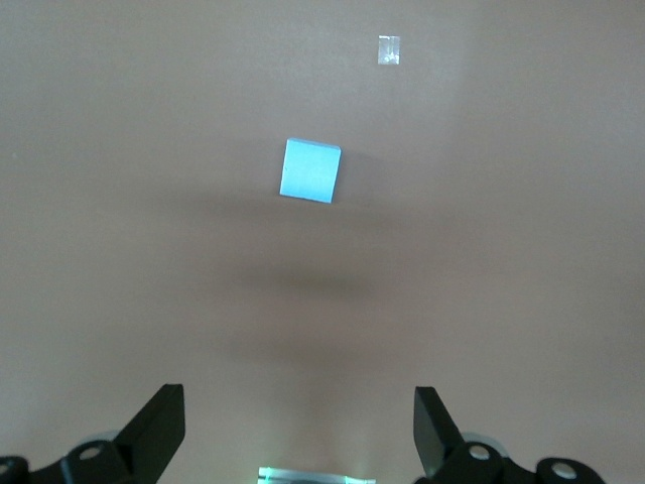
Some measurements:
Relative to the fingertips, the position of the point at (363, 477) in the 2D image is lower.
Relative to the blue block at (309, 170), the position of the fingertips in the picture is lower.
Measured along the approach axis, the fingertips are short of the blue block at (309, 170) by 29 centimeters.
